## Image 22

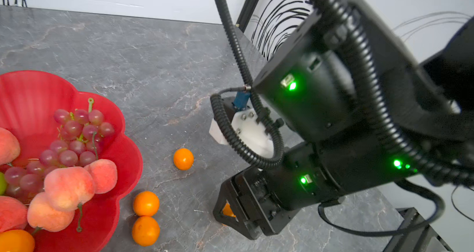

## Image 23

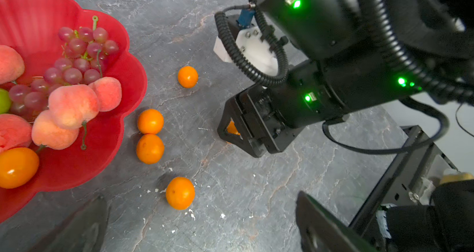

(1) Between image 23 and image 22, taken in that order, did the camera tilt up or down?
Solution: up
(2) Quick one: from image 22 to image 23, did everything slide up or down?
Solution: up
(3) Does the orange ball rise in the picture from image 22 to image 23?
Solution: yes
